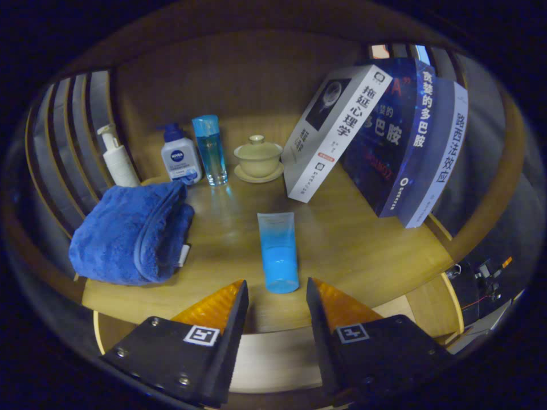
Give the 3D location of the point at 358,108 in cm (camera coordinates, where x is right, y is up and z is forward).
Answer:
(9.9, 13.3, 17.7)

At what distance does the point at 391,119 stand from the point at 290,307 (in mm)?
274

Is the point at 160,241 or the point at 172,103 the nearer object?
the point at 160,241

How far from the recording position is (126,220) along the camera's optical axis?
17.2cm

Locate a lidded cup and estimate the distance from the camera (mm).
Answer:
(258, 156), 284 mm

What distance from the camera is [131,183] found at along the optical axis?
0.876 feet

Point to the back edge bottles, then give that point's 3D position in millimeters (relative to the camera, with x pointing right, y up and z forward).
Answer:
(181, 156), at (-162, 98, 291)

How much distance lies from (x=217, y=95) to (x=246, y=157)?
0.160 meters

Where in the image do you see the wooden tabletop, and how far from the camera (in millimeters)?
[354, 245], 210 millimeters

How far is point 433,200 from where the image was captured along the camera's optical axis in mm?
184

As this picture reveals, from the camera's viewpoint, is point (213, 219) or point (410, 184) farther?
point (213, 219)

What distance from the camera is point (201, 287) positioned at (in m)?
0.172

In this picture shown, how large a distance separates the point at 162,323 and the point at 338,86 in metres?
0.335

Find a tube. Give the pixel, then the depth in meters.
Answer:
[277, 250], 0.165 meters

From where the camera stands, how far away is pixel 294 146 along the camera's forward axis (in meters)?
0.320

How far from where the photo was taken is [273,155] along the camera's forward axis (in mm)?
291

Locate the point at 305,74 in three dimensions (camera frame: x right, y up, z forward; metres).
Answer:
(0.059, 0.292, 0.270)

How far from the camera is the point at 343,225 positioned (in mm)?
239

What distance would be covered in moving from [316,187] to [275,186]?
8.5 cm

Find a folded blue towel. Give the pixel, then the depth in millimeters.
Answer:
[133, 233], 153 millimeters

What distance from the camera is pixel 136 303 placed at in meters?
0.143

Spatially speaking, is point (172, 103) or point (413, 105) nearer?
point (413, 105)
